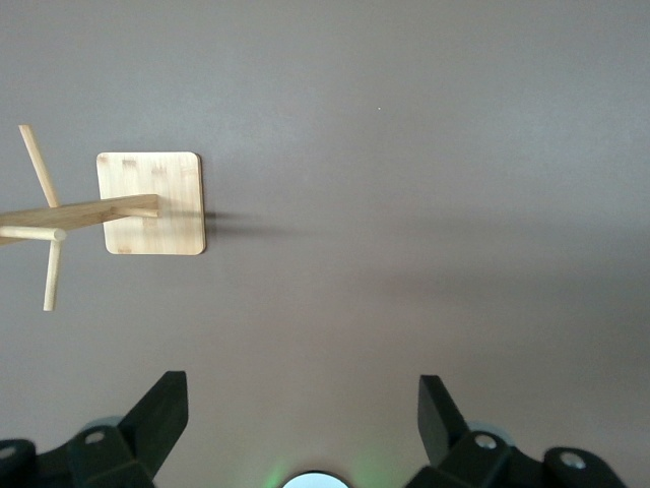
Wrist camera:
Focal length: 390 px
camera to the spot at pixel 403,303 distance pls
64.4 centimeters.

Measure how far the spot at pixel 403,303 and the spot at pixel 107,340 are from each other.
50.9 centimeters.

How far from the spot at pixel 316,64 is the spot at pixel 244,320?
41.8 centimeters.

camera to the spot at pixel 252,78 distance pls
58.1 centimeters.

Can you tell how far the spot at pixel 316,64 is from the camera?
57.5 centimeters.

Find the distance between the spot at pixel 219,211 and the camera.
62.3 centimeters.

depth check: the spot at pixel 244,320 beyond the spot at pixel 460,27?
Yes.

